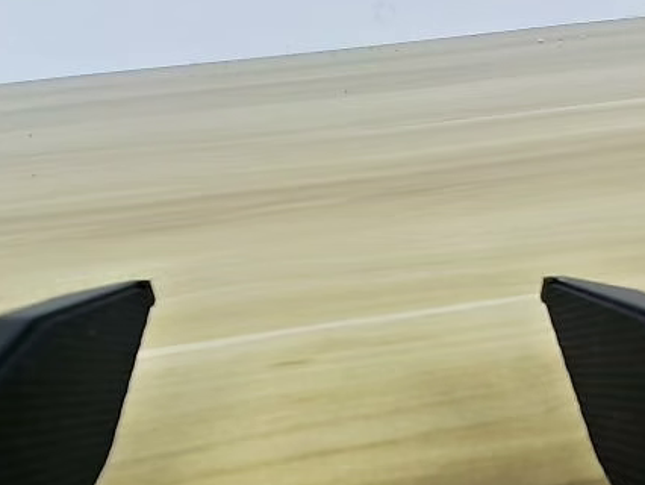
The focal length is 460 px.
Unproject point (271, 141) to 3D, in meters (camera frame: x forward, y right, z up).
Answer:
(0.285, -0.031, 0.062)

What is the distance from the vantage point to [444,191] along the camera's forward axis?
0.216 meters

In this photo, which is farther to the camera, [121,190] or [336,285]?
[121,190]

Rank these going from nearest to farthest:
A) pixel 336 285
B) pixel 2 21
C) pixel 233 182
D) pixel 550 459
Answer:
pixel 550 459
pixel 336 285
pixel 233 182
pixel 2 21

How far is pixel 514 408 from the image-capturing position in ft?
0.370

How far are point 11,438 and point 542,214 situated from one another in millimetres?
194

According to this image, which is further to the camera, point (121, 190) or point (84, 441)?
point (121, 190)

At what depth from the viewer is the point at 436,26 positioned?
0.508 m

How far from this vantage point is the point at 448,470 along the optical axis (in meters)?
0.100

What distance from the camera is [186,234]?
7.78 inches

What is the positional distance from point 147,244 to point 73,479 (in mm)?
134

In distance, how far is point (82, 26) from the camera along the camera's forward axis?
1.501 feet

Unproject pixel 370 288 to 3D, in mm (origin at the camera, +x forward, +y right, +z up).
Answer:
(158, 16, -16)

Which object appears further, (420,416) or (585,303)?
(420,416)

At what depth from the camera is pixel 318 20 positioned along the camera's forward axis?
48.6 centimetres

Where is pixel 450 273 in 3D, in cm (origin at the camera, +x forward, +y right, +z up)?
(16.3, 4.5, -1.1)

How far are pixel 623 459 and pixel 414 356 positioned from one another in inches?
2.34

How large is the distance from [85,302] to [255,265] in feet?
0.330

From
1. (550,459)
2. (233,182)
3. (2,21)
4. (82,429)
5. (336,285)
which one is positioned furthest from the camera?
(2,21)

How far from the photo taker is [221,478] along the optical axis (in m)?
0.100

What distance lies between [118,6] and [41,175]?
10.54 inches

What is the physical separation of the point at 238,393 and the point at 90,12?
470mm

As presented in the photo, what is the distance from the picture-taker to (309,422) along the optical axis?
113mm
